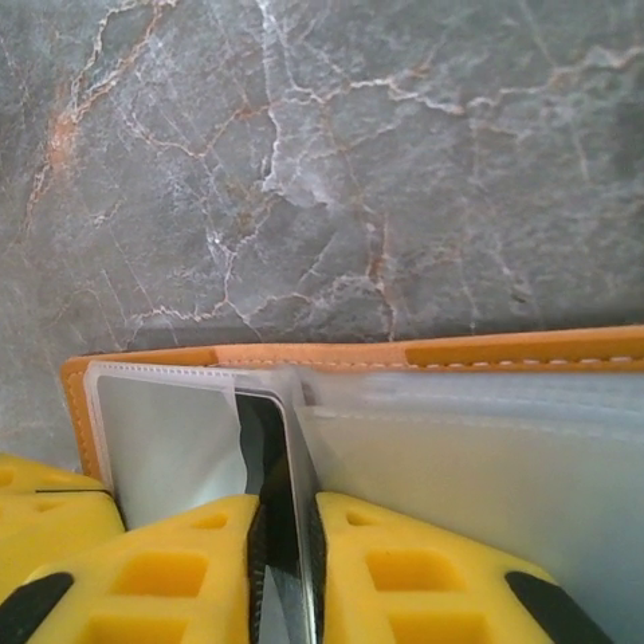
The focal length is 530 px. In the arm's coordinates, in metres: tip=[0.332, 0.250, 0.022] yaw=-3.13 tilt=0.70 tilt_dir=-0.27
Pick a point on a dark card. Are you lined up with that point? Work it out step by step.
Dark card: pixel (259, 436)
Where the gripper would land if lowered vertically: (289, 514)
Offset right in the image ≈ -0.006 m
Offset up in the image ≈ 0.015 m
Image right, in the arm's axes = (cos(yaw), sin(yaw)) = (cos(-3.13), sin(-3.13)) = (-1.000, -0.012)
Image up, in the arm's axes = (-sin(yaw), cos(yaw)) = (0.012, -1.000)
Move = offset right * image right + offset up * image up = -0.006 * (-1.000, -0.012) + 0.015 * (0.012, -1.000) = (0.006, -0.015) m
New position = tip + move = (0.332, 0.250) + (0.006, -0.015) = (0.338, 0.235) m
Distance to move = sqrt(0.006^2 + (-0.015)^2) = 0.016 m
Lined up (within 0.02 m)? 0.016 < 0.02, so yes
